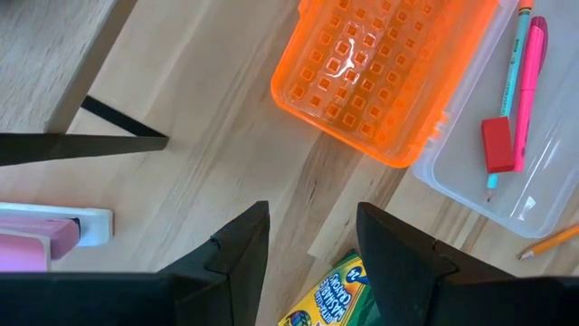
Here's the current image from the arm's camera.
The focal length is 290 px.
Q1. How far apart are the fingertips and the pink marker at (529, 81)? No need to be exact. Write numbers in words.
A1. twenty-seven centimetres

Q2. Operator check: the teal-green pencil at (508, 86) left or right of TCP?
A2. right

Q3. The distance from the gripper fingertips to the small red eraser at (497, 144) is what? No need to be exact. Write numbers in words.
A3. twenty-four centimetres

Q4. What is the projected distance from the fingertips to the teal-green pencil at (508, 86) along the approach direction? No need to be exact. Write numbers in words.
A4. eighteen centimetres

